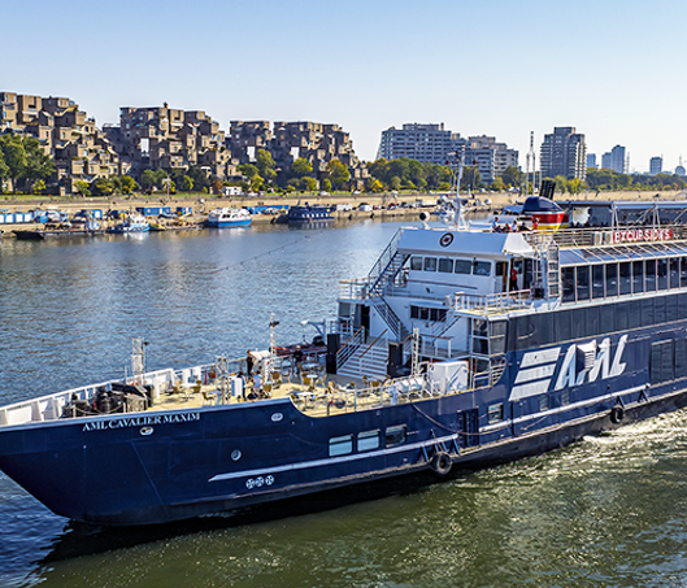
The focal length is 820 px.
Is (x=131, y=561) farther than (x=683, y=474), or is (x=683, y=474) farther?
(x=683, y=474)

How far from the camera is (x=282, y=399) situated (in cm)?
2414

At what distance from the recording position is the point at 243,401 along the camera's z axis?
24.8 meters

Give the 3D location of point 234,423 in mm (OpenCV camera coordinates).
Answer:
(-3160, 3764, 23660)

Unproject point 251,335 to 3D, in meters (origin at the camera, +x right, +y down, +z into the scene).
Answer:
(-5.99, 2.71, 53.22)

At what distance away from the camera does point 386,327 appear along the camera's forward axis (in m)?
32.1

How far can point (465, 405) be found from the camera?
28256mm

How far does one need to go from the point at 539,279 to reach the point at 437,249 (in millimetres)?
4134

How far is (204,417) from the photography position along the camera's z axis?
2334 cm

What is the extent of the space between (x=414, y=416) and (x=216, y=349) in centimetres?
2441

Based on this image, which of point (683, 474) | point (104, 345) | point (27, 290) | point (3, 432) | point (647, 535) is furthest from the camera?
point (27, 290)

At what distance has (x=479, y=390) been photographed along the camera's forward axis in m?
28.5

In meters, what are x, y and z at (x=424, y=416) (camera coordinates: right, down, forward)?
(2.65, 4.03, 27.16)

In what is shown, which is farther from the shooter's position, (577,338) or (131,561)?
(577,338)

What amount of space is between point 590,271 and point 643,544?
432 inches

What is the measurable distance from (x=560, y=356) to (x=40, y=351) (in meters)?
31.3

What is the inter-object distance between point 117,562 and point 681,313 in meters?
26.4

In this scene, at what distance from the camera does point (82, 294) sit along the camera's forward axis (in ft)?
230

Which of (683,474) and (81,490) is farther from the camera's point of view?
(683,474)

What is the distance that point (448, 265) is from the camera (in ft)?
106

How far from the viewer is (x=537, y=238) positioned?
1264 inches

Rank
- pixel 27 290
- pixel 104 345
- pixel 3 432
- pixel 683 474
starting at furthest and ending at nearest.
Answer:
1. pixel 27 290
2. pixel 104 345
3. pixel 683 474
4. pixel 3 432

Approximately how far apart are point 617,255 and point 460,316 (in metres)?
8.51
